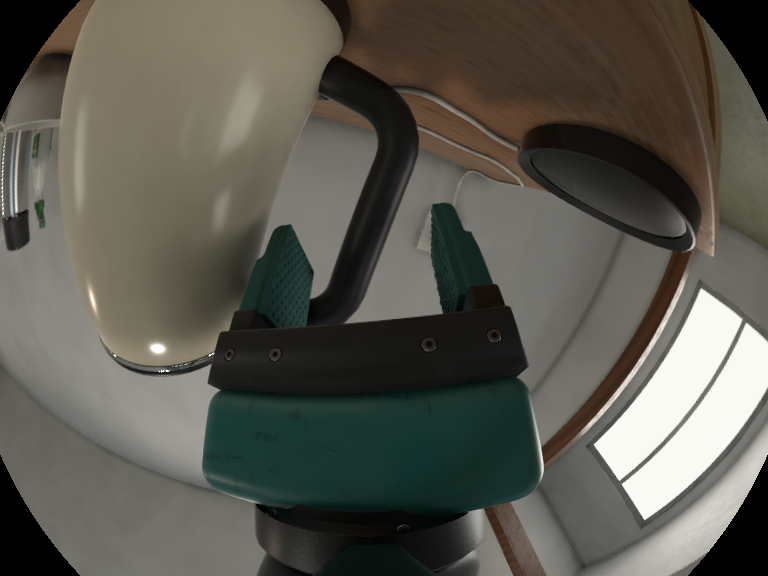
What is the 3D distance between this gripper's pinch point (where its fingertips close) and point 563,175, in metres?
0.19

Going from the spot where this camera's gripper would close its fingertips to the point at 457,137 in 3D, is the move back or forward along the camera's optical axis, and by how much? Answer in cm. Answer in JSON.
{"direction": "forward", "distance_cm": 13.3}

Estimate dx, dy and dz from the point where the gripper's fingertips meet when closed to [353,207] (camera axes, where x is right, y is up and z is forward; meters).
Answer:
(-0.048, 0.127, 0.328)

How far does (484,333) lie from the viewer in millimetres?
63

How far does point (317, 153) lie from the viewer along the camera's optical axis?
0.40m

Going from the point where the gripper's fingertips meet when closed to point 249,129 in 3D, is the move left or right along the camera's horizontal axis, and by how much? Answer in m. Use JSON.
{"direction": "left", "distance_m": 0.040}

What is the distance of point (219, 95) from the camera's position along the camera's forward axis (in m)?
0.05

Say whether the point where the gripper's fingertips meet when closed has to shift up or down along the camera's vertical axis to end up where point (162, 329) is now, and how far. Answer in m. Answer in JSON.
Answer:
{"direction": "down", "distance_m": 0.043}

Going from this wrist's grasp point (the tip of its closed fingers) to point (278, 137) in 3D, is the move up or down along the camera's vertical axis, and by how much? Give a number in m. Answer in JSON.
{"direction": "up", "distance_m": 0.039}

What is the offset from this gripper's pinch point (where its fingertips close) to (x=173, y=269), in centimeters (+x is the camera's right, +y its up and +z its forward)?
(-7.3, -1.7, -5.4)

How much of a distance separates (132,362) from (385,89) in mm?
190

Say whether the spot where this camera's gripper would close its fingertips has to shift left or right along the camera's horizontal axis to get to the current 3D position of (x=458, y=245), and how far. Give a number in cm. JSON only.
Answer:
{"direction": "right", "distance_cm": 3.8}

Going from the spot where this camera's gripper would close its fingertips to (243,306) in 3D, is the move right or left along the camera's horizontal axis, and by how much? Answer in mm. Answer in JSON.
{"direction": "left", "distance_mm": 45}

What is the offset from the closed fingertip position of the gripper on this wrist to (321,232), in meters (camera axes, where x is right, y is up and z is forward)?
(-0.110, 0.082, 0.337)

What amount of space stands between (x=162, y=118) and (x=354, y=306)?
0.13 meters

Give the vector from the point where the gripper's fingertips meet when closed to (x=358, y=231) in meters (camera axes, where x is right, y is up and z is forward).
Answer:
(-0.004, 0.005, 0.001)

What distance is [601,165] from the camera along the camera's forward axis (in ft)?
0.35

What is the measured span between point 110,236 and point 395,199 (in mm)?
131

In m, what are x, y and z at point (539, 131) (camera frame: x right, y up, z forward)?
(0.111, 0.111, 0.131)

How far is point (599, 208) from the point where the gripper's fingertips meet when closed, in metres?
0.26
